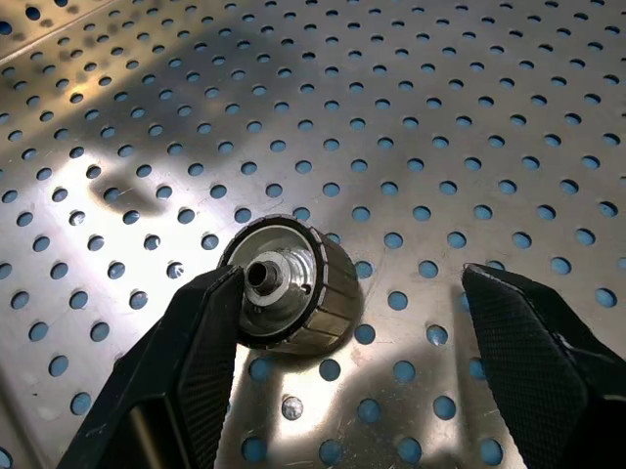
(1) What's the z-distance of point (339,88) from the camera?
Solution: About 16.5 cm.
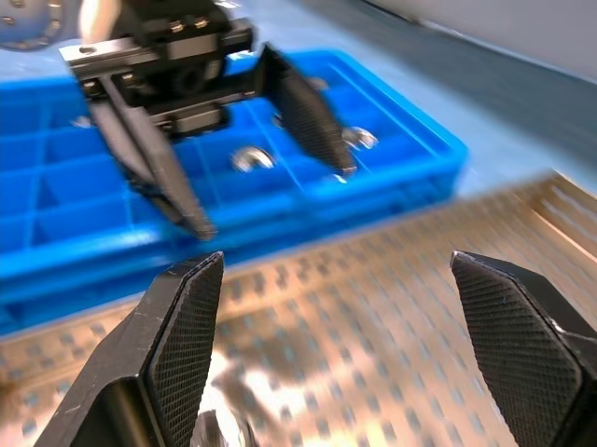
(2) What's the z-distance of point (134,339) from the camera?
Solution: About 6.2 cm.
